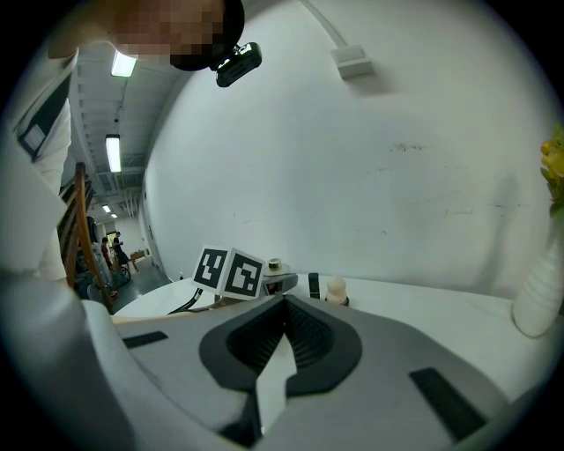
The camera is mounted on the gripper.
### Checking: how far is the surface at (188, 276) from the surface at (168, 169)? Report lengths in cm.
approx 102.3 centimeters

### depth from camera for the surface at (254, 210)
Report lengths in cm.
The surface at (254, 210) sits about 46.7 centimeters away.

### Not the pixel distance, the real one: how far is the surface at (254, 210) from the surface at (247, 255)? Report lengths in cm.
Straight line: 30.0 centimeters.

